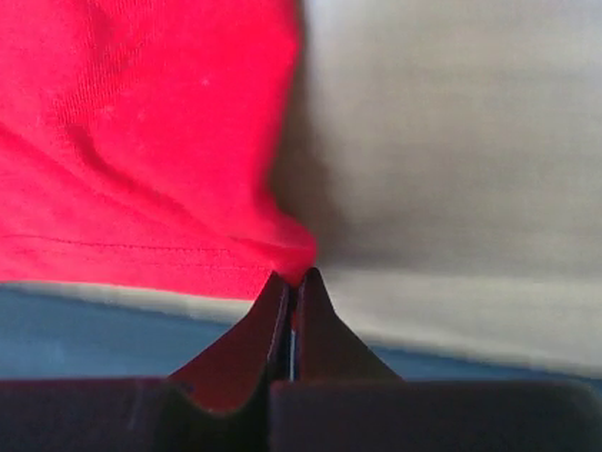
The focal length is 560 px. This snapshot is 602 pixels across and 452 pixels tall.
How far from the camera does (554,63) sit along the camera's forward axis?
3.68 inches

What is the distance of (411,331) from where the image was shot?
0.546ft

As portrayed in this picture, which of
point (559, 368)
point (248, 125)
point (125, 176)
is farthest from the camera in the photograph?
point (559, 368)

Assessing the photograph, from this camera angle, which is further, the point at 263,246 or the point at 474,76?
the point at 263,246

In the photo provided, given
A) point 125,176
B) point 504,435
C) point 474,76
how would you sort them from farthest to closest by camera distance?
point 125,176
point 474,76
point 504,435

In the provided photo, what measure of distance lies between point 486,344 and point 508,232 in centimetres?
4.9

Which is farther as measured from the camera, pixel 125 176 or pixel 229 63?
pixel 125 176

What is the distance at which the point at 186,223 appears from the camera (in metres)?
0.148

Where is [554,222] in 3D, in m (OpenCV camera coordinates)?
(0.055, -0.001, 0.120)

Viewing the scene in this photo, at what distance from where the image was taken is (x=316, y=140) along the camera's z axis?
12.1 cm

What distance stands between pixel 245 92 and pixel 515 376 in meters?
0.118

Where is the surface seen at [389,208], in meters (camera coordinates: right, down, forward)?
(0.021, -0.004, 0.130)

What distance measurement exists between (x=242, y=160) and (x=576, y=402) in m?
0.101

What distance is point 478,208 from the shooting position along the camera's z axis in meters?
0.123

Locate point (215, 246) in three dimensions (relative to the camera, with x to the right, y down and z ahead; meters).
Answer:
(-0.023, 0.006, 0.154)

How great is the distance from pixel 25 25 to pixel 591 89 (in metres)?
0.111

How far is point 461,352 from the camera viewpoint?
6.65 inches

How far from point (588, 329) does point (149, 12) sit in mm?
130

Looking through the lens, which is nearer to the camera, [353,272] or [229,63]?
[229,63]

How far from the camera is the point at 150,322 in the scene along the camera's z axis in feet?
0.681

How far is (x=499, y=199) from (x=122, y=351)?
17.3 cm

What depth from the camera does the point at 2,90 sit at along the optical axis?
0.421 ft

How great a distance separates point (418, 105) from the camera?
0.107 metres
